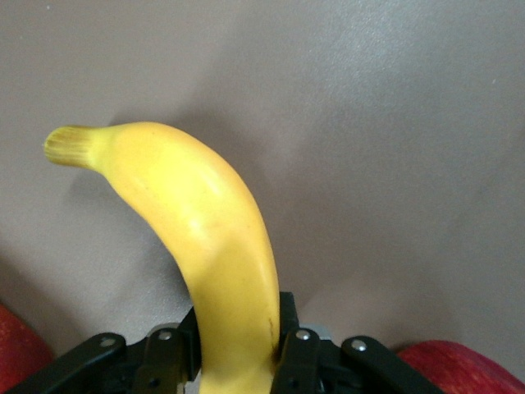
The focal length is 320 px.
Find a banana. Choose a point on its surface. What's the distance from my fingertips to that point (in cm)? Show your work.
Where the fingertips would meet: at (245, 320), depth ≈ 16.4 cm
Banana: at (194, 200), depth ≈ 11.1 cm
Forward = object depth − fingertip depth = 11.1 − 16.4 = -5.3 cm
Right of the fingertips ≈ -1.4 cm
Down from the fingertips ≈ -6.2 cm
Total distance = √(forward² + right² + down²) = √((-5.3)² + (-1.4)² + (-6.2)²) = 8.3 cm
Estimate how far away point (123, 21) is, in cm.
16.5
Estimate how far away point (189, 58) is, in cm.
16.6
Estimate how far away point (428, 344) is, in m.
0.148
